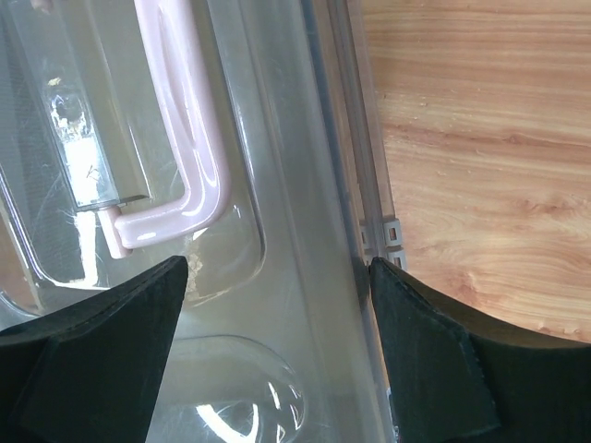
Q1. If the picture were flipped upside down, would the lid at (194,140) be below the handle at (167,22)?
1. no 2. yes
A1. 1

Q2. If a loop walks image rows from top to bottom, which of the lid at (194,140) or the handle at (167,22) does it hit first?
1. the handle 2. the lid
A2. 1

Q3. Which side edge of the image is the lid at (194,140) not close to, right or left?
1. right 2. left
A3. 1

